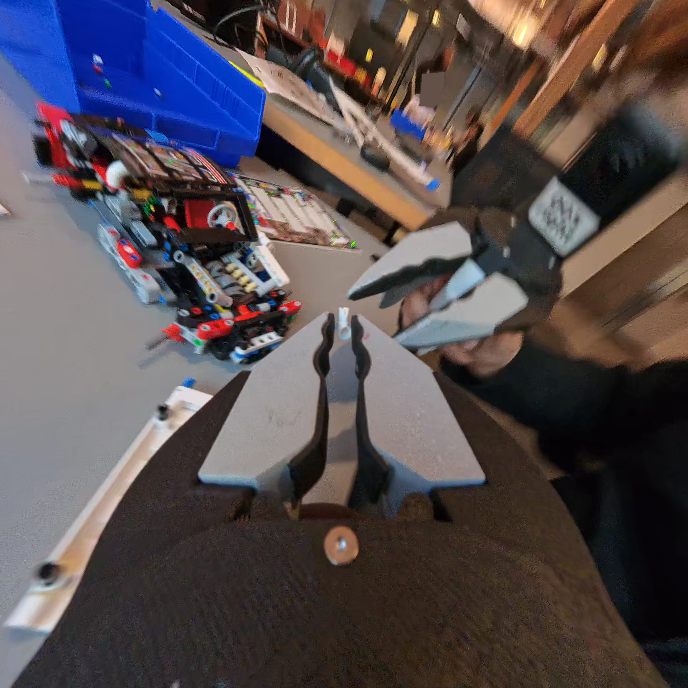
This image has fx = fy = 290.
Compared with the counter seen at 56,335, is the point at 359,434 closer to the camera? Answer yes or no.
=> Yes.
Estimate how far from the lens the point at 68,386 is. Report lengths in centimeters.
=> 14.9 cm.
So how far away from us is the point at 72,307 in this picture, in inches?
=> 7.0 in.
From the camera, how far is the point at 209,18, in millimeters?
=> 616 mm.
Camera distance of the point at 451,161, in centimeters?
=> 306.1 cm.
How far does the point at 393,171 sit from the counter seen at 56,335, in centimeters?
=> 58.5 cm.
